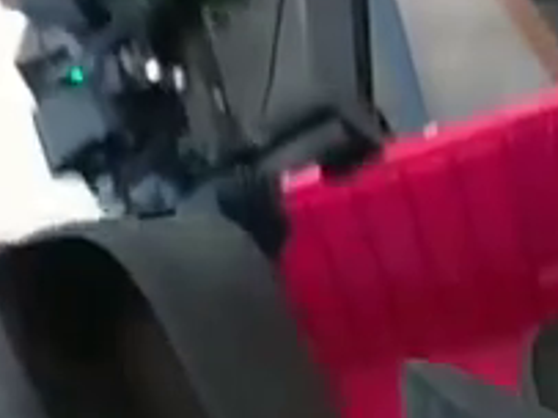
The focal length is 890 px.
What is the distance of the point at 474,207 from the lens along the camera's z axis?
67.2 cm

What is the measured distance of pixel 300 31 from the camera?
0.402 meters

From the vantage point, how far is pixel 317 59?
0.400 metres

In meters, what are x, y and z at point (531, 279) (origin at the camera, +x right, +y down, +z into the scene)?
(0.180, 0.053, 0.706)

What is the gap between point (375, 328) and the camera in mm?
719

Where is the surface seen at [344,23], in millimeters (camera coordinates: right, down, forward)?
(26, -80, 404)

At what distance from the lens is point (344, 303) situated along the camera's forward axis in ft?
2.309

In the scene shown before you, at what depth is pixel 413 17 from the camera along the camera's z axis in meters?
2.667

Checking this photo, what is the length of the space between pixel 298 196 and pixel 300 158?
0.240 metres

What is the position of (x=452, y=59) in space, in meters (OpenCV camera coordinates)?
(0.427, -0.383, 2.463)

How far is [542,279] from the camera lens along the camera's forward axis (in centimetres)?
70.7

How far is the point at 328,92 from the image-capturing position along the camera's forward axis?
39.9 centimetres

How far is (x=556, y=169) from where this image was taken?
0.661 metres
